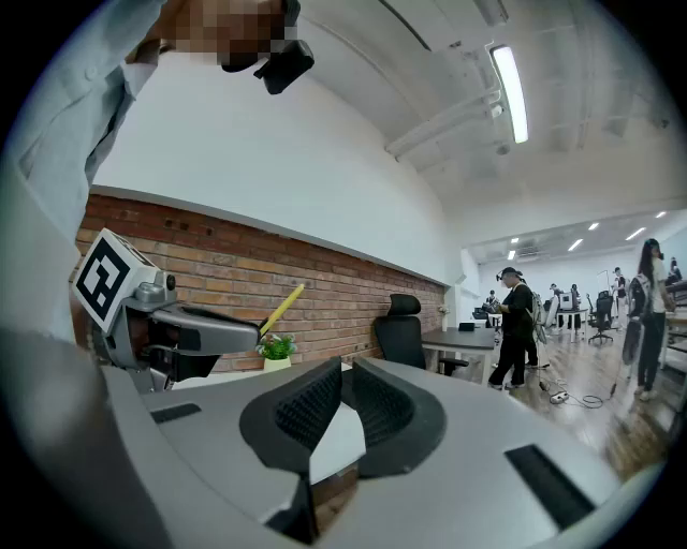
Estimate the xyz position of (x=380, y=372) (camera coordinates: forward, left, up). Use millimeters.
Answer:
(85, -20, -55)

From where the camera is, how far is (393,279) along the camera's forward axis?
60.44 inches

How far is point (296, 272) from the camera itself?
900 millimetres

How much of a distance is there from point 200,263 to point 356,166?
1282 mm

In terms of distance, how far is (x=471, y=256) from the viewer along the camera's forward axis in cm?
445.7

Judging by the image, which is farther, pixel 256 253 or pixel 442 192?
pixel 442 192

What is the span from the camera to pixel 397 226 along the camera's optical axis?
4.777ft

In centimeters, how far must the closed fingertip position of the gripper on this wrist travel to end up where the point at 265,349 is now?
73.6

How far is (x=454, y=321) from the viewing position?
7.732 feet

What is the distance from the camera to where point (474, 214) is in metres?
2.39

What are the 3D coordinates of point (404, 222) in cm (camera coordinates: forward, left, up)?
(156.8, -59.7, 56.3)

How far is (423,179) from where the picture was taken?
2403 mm

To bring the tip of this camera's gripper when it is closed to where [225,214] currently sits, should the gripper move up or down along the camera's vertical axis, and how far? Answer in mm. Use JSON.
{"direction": "up", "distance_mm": 330}

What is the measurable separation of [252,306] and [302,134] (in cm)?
112.4

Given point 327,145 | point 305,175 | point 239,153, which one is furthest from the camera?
point 327,145

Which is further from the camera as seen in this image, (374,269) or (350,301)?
(374,269)

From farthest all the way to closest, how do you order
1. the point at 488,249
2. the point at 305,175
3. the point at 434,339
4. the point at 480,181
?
the point at 488,249, the point at 480,181, the point at 434,339, the point at 305,175

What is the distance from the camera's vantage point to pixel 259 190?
2.192ft

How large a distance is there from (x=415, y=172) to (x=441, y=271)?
1.62 m

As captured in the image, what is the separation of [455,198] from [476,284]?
326.5 cm

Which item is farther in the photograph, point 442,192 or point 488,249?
point 488,249

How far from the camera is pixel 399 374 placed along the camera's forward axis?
79 millimetres

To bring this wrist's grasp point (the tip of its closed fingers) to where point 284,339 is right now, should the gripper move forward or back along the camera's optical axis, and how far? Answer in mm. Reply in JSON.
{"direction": "forward", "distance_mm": 671}

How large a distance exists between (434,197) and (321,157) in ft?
8.37

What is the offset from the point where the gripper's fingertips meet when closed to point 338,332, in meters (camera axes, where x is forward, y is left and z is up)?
(0.931, 0.041, -0.314)

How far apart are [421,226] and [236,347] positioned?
7.047 ft

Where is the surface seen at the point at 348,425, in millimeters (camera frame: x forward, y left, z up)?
(449, -8, -515)
